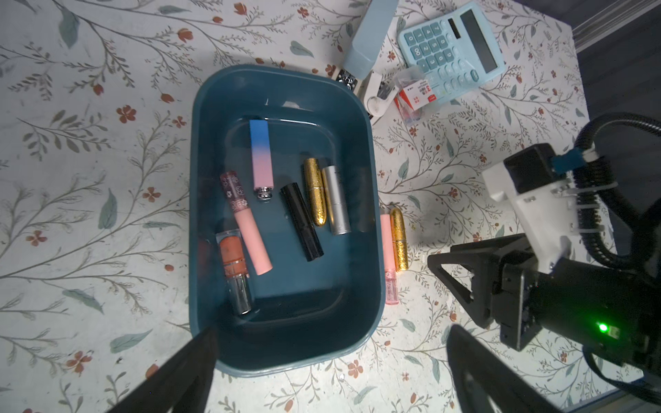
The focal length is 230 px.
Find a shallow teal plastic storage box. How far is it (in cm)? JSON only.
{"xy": [317, 308], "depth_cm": 25.8}
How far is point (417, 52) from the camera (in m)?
0.348
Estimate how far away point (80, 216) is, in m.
0.206
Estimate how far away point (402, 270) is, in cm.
28.8
